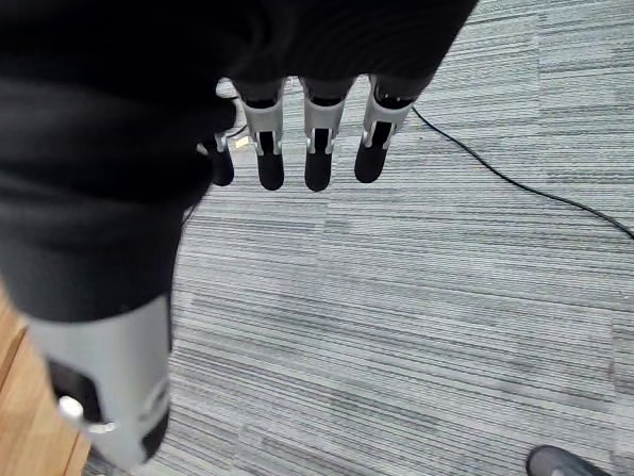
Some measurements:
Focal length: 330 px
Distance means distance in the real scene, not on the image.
Operator: Give an estimate of the distance between the spot at pixel x=146, y=450 and the spot at pixel x=334, y=191.
Robot: 22.3 inches.
Operator: Find the distance between the spot at pixel x=334, y=191 and the camera.
Robot: 24.6 inches.
Operator: The spot at pixel x=328, y=45 — depth?
Robot: 3.0 inches.
Operator: What distance is the spot at pixel x=417, y=6 from the camera at?
Robot: 2.8 inches.
Operator: Tell me the distance from the viewpoint to the spot at pixel x=55, y=417.
Robot: 19.7 inches.
